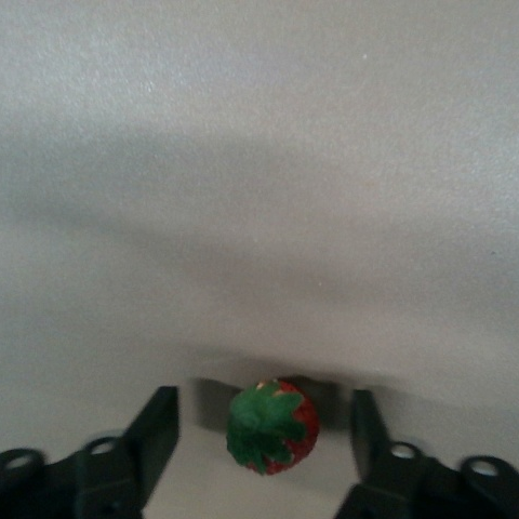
I want to know how far the small red green-capped strawberry at 274,418 is from the camera. Approximately 0.136 m
Before I do anything, I need to know how wide the small red green-capped strawberry at 274,418 is. Approximately 0.032 m
